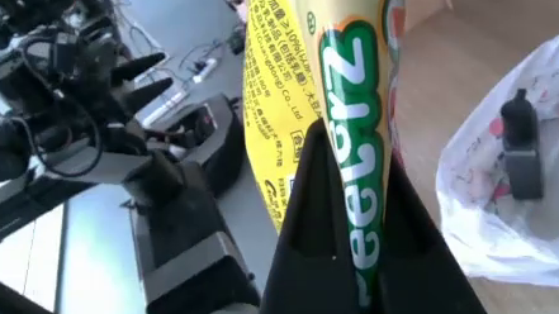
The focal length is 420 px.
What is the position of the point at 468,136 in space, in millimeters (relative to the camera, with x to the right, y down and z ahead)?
(232, -26, 499)

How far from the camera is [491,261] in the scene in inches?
15.97

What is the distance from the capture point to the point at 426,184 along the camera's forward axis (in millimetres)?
579

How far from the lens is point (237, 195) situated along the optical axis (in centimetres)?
180.5

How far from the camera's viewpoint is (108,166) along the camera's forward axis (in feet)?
2.015

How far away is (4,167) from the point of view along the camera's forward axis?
0.584m

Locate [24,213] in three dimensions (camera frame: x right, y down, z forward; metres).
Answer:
(-0.377, 0.084, 0.643)

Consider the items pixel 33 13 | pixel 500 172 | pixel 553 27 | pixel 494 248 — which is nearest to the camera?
pixel 494 248

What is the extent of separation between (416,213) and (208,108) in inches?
82.90

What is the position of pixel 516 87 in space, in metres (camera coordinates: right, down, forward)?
(0.292, -0.085, 0.495)

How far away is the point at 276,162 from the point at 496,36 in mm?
702

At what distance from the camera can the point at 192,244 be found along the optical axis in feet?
2.057

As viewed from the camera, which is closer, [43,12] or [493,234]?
[493,234]

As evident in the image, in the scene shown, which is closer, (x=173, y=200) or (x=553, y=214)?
(x=553, y=214)

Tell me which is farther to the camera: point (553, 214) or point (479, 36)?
point (479, 36)

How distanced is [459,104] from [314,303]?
642 millimetres

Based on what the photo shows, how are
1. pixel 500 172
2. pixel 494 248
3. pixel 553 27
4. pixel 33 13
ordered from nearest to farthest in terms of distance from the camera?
1. pixel 494 248
2. pixel 500 172
3. pixel 553 27
4. pixel 33 13

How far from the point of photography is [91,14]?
1.611 meters

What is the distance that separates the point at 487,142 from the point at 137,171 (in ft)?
1.646

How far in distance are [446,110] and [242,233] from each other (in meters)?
1.151

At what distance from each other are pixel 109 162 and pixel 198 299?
23.0 cm

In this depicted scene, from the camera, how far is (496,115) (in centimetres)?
50.2

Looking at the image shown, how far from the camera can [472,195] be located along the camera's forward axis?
0.509m
